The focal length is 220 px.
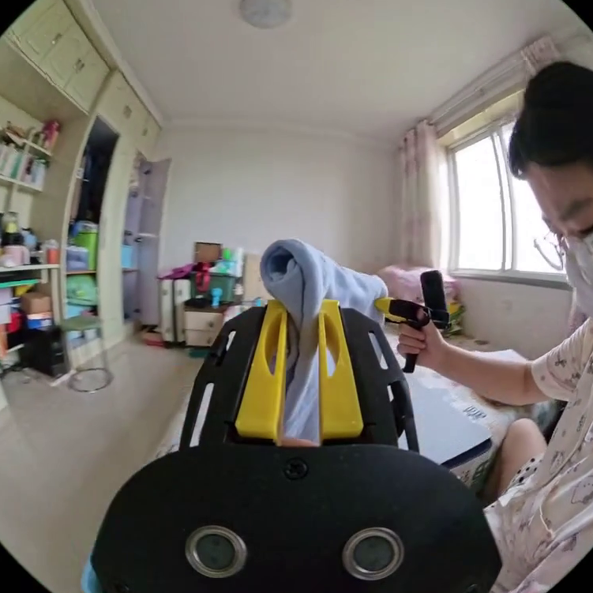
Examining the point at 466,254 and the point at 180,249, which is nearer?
the point at 466,254

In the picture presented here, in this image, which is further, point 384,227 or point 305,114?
point 384,227

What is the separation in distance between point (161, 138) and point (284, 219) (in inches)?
97.53

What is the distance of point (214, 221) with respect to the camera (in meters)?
2.956

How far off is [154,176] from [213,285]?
6.496 ft

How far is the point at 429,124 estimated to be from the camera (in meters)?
2.325

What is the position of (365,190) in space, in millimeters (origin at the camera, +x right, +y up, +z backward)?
(1103, 1682, -3190)

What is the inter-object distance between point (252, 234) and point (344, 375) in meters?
3.193

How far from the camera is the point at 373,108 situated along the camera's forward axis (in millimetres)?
2351

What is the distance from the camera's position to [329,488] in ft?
0.134

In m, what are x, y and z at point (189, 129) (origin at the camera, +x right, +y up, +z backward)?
(-1.697, 2.631, -2.663)

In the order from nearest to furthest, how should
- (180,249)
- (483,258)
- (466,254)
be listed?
(483,258)
(466,254)
(180,249)

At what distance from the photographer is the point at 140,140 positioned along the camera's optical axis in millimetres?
2133

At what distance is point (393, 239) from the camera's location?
3362 mm

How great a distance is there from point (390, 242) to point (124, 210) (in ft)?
12.989

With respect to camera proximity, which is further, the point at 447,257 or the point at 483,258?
the point at 447,257

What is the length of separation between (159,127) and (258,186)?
1.997 meters

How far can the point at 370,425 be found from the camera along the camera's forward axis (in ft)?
0.200

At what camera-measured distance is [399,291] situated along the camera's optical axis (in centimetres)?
235.3

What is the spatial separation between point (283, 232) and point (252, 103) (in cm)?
198.7

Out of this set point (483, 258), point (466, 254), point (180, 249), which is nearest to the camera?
point (483, 258)

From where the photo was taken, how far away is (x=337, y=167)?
3.081 metres

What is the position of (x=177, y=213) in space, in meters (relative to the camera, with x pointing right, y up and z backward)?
(-1.745, 1.203, -2.838)
